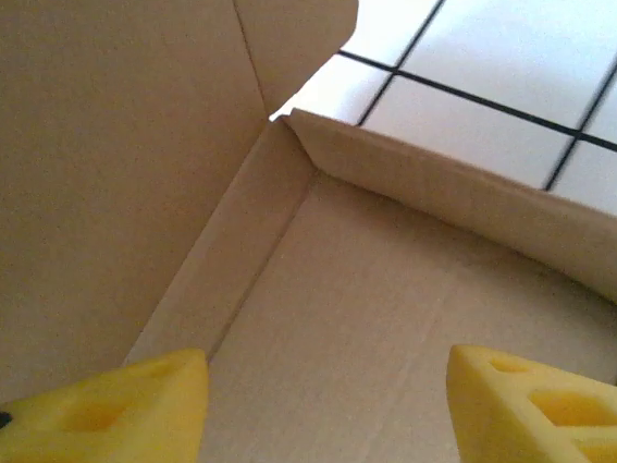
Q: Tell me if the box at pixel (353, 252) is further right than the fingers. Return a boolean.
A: true
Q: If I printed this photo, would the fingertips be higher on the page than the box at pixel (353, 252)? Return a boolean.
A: False.
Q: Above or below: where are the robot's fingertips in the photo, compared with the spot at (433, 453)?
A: The robot's fingertips appear above the spot at (433, 453) in the photo.
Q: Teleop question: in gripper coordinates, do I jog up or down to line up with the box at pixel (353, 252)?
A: It's down in the gripper's frame.
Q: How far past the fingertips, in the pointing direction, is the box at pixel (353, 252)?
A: About 11.5 cm along the axis.
